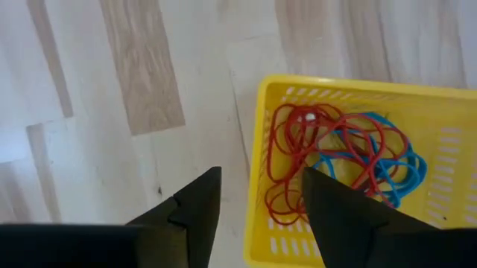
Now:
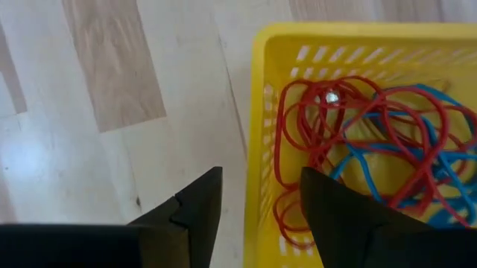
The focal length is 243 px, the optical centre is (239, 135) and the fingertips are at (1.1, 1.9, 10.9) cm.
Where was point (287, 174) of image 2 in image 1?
[275, 172]
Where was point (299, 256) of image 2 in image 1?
[282, 230]
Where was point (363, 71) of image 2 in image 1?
[331, 101]
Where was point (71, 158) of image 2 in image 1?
[106, 156]
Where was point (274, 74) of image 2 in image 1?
[270, 101]
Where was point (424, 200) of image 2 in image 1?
[368, 192]
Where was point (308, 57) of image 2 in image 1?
[293, 92]
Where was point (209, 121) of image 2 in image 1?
[217, 130]
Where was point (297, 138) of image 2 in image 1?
[284, 146]
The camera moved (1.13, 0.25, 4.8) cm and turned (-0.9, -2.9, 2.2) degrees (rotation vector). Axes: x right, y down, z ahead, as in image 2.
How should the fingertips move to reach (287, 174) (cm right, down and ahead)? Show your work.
Match in image 1: (275, 172)
Lens distortion: small
With the camera's turn undone = (275, 172) rotated by (0.9, 2.9, -2.2) degrees = (289, 167)
Parallax in y = 167 - 174 = -7 px, too small to triangulate
Depth ≈ 14.3 cm
Right of the camera = (x - centre x) × depth / focal length = (287 - 239) × 14.3 / 243 = 2.8 cm
Down from the camera = (y - centre y) × depth / focal length = (174 - 135) × 14.3 / 243 = 2.3 cm
From the fingertips = (right, down, depth) - fingertips = (2.8, 2.3, 14.3) - (1.1, 1.9, 10.9) = (1.7, 0.4, 3.4) cm
Between the fingers? no
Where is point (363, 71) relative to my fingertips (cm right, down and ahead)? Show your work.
Match in image 1: (331, 101)
Lens distortion: small
With the camera's turn undone = (331, 101) rotated by (0.9, 2.9, -2.2) degrees = (344, 93)
Parallax in y = 93 - 71 = 22 px
Pixels from centre = 93 - 135 = -42 px
Depth = (focal length × move down - pixels from centre × move ahead) / parallax = (243 × 0.25 - (-42) × 4.8) / 22 = (60.75 - (-201.6)) / 22 = 262.35 / 22 = 11.9 cm
Right of the camera = (x - centre x) × depth / focal length = (363 - 239) × 11.9 / 243 = 6.1 cm
Down from the camera = (y - centre y) × depth / focal length = (71 - 135) × 11.9 / 243 = -3.1 cm
From the fingertips = (right, down, depth) - fingertips = (6.1, -3.1, 11.9) - (1.1, 1.9, 10.9) = (5.0, -5.0, 1.0) cm
Between the fingers? no
